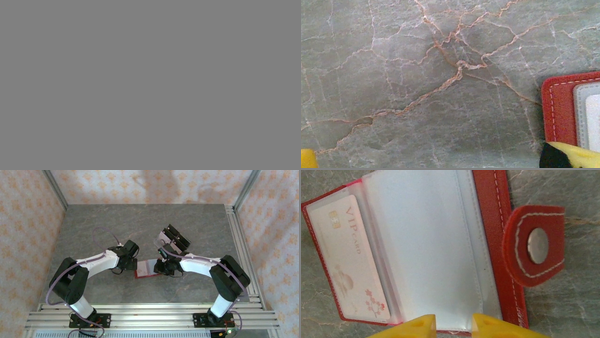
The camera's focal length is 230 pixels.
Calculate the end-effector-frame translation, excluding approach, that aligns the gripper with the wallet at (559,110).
right 2.4 inches and up 0.3 inches

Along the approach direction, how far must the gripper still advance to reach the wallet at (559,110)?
approx. 0.8 inches

